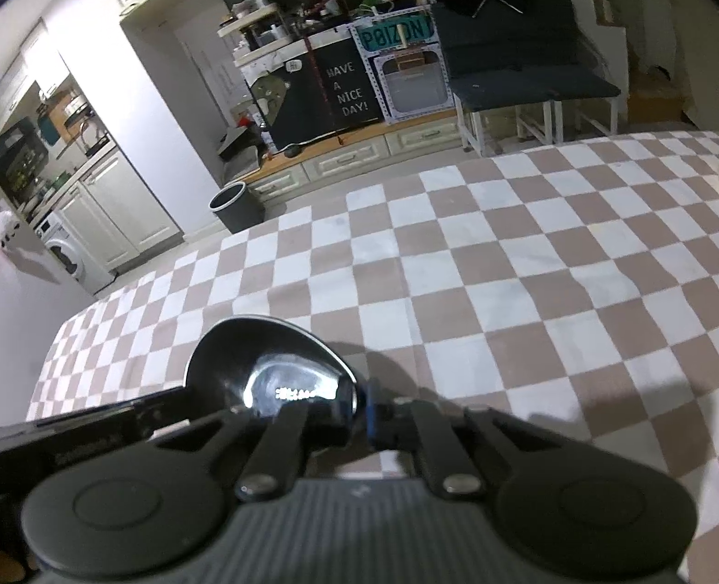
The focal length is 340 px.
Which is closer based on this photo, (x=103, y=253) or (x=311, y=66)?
(x=311, y=66)

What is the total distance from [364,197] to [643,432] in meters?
0.330

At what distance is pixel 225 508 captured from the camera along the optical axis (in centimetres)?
4.7

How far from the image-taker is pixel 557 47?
3.949 feet

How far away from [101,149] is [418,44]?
6.448 feet

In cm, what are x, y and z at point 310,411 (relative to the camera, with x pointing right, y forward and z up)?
(-1.4, 9.4, -3.4)

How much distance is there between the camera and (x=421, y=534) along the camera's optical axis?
1.68 inches

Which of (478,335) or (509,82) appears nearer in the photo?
(478,335)

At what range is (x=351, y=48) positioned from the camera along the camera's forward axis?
140.1 centimetres

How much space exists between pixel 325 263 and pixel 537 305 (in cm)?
18.6

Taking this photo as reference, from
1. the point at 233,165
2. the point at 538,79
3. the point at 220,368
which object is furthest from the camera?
the point at 233,165

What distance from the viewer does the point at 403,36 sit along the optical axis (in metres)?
1.312

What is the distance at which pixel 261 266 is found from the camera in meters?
0.346

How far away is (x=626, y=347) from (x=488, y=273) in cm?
11.8

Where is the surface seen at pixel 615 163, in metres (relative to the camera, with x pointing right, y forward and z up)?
(0.275, 0.274, 0.142)

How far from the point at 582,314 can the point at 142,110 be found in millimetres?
2120

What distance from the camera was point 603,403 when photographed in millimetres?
157

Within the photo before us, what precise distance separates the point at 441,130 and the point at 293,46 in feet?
3.006

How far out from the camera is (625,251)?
0.692 feet

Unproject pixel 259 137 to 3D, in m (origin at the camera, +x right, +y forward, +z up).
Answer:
(-0.630, 1.951, 0.984)

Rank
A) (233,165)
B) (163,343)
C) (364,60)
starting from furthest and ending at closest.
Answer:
1. (233,165)
2. (364,60)
3. (163,343)

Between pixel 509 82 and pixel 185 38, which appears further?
pixel 185 38

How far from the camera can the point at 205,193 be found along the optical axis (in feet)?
6.288
